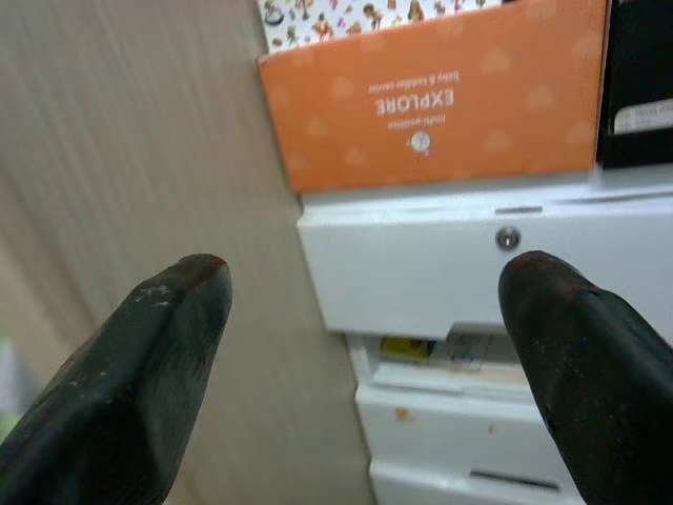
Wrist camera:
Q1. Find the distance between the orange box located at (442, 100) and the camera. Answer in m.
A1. 0.335 m or so.

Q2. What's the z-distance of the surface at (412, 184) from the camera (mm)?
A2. 381 mm, roughly.

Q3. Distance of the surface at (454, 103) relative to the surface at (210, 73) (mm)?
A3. That's roughly 190 mm.

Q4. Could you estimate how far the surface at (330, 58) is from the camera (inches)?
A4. About 13.5 in from the camera.

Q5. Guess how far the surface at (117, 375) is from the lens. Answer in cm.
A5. Estimated at 5.7 cm.

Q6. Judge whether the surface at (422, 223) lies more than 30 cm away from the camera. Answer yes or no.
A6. yes

